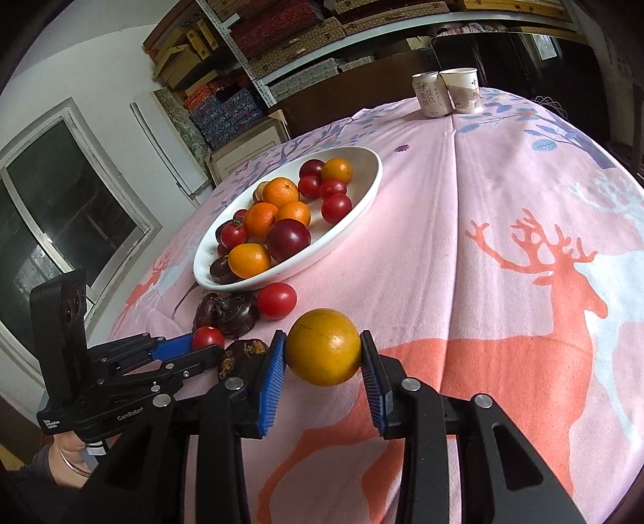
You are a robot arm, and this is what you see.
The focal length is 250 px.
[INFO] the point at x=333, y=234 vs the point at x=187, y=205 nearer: the point at x=333, y=234
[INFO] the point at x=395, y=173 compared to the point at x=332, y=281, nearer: the point at x=332, y=281
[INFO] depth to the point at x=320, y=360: 0.10 metres
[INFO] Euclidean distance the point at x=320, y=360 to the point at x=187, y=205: 1.66 metres
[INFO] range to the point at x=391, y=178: 0.27 metres
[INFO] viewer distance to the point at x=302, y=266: 0.20 metres
